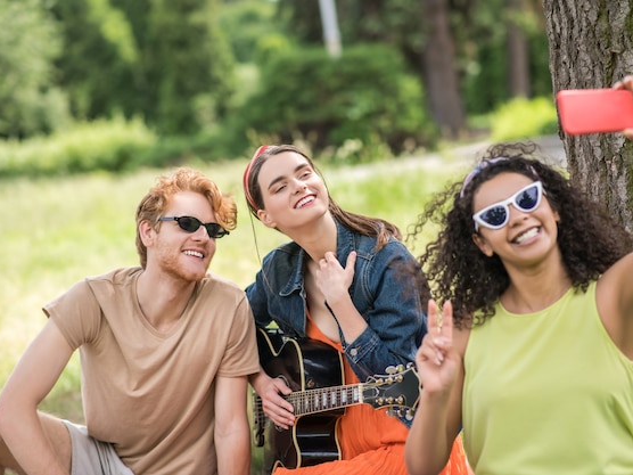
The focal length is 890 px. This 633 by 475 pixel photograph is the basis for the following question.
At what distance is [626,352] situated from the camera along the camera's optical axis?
2.41m

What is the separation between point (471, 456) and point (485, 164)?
2.77 feet

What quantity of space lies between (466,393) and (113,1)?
46401mm

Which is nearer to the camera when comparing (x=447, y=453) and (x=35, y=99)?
(x=447, y=453)

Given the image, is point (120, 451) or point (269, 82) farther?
point (269, 82)

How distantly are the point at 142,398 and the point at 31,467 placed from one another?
469 mm

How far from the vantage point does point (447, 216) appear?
270 centimetres

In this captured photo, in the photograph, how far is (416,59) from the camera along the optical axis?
2422cm

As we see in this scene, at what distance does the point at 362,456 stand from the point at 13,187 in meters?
19.2

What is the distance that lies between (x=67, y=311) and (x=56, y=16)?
42.5m

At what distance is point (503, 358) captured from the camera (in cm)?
246

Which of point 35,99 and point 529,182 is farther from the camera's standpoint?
point 35,99

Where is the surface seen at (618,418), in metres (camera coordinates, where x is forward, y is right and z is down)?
(2.38, 0.81, 0.48)

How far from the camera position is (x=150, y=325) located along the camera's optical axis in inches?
137

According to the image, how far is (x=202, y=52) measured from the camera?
123ft

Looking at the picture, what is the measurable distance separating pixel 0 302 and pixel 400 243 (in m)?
5.91

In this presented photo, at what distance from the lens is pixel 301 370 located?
348 cm

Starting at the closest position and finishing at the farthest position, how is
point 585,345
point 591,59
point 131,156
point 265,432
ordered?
point 585,345 → point 591,59 → point 265,432 → point 131,156

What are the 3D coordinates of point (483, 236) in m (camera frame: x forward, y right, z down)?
(2.52, 0.47, 0.00)

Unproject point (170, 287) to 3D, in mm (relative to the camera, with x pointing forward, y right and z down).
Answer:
(3470, -570, 195)

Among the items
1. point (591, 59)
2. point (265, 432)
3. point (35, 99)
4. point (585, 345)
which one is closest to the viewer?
point (585, 345)

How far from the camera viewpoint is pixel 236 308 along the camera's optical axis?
3507mm

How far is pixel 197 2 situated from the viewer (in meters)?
37.3
